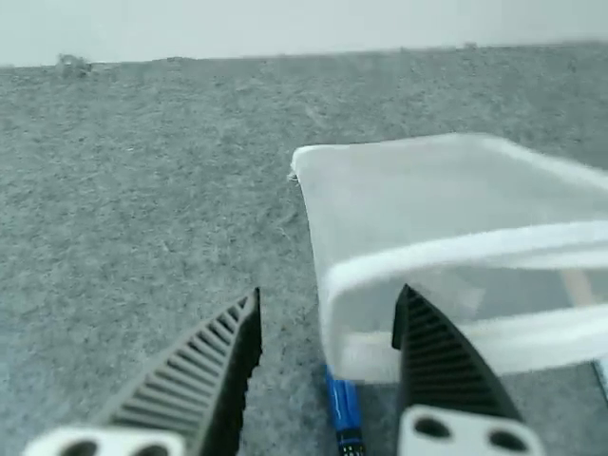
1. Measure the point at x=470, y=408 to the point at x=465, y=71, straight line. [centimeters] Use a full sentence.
In the real scene, the point at x=470, y=408 and the point at x=465, y=71 are separated by 30.6 cm, point to point.
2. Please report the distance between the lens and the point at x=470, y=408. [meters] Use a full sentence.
The point at x=470, y=408 has a depth from the camera of 0.075 m.
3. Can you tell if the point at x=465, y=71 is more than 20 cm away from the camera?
yes
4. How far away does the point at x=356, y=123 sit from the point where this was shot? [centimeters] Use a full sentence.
The distance between the lens and the point at x=356, y=123 is 29.6 cm.
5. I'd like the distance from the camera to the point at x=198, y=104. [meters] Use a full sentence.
In this image, the depth of the point at x=198, y=104 is roughly 0.314 m.
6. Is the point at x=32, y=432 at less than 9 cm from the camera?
no
